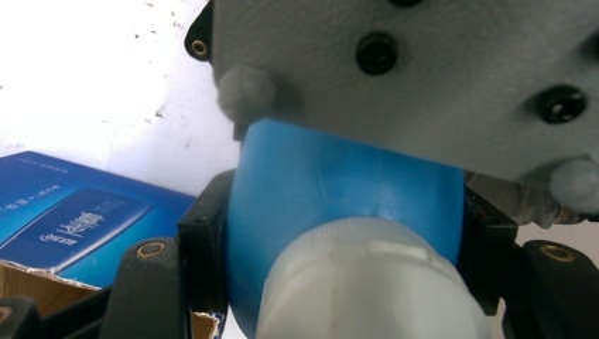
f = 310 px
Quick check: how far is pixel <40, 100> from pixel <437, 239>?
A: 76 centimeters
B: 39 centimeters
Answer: B
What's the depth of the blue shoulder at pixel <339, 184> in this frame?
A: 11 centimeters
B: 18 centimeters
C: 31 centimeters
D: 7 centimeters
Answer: D
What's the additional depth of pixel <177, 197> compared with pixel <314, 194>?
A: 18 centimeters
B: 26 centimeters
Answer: B
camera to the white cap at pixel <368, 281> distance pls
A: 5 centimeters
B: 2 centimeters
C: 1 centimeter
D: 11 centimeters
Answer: A
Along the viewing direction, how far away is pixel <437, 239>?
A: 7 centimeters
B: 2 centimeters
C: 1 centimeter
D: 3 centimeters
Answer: A
